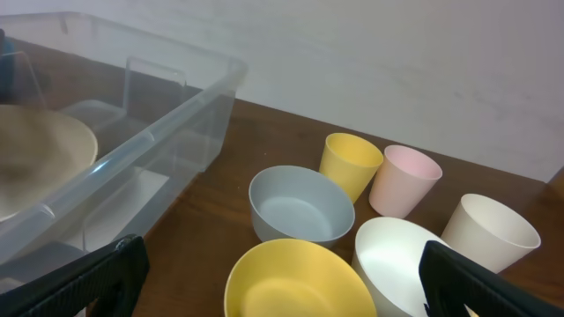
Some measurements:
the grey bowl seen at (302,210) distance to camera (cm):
36
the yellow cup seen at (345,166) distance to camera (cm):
34
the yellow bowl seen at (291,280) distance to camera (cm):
27
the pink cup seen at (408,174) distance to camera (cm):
34
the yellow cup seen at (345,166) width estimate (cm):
7
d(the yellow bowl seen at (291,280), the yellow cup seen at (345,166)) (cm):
14
